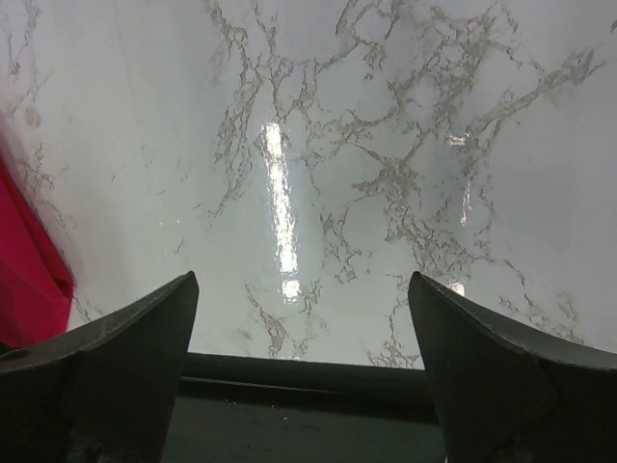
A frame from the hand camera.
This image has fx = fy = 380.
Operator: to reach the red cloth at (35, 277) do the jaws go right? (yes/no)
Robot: no
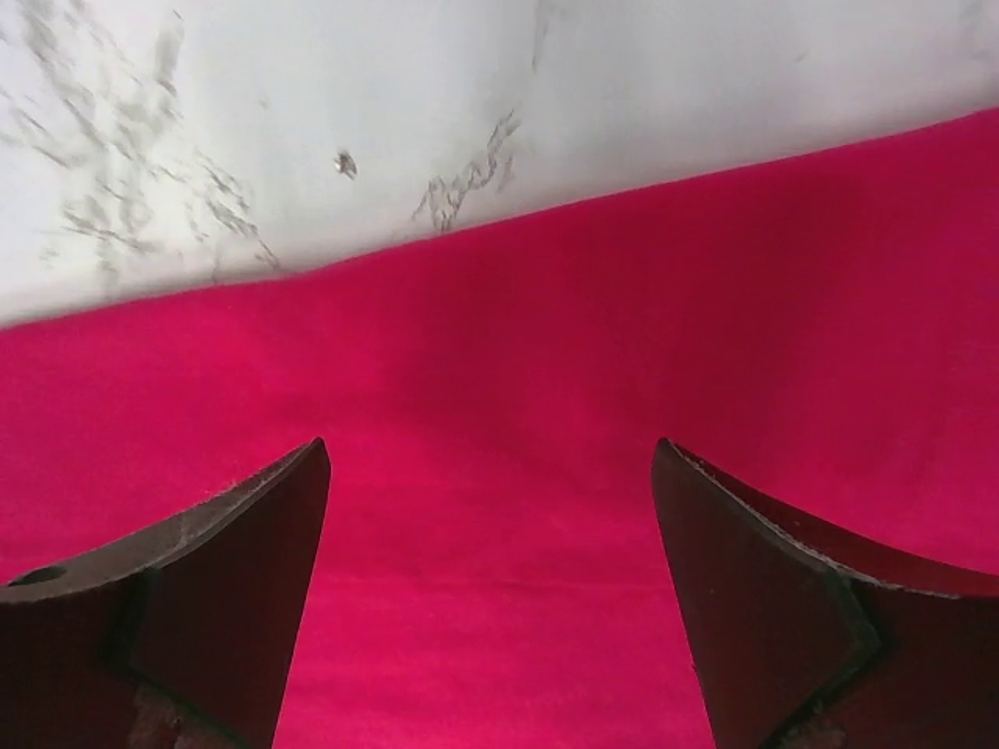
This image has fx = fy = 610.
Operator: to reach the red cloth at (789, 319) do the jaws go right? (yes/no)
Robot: yes
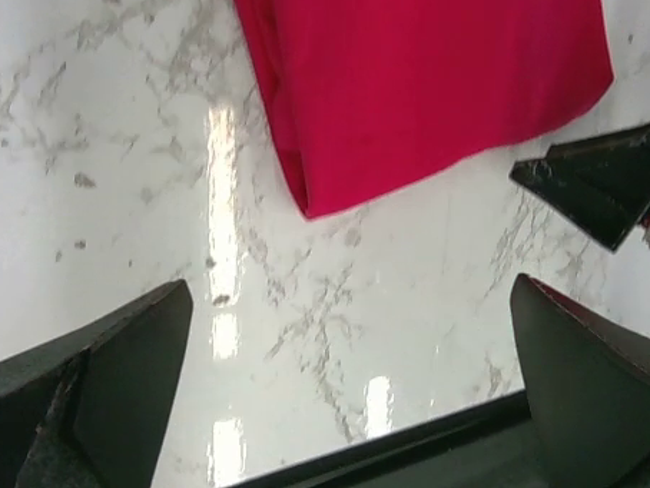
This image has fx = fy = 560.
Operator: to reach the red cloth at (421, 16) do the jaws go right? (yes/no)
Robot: yes
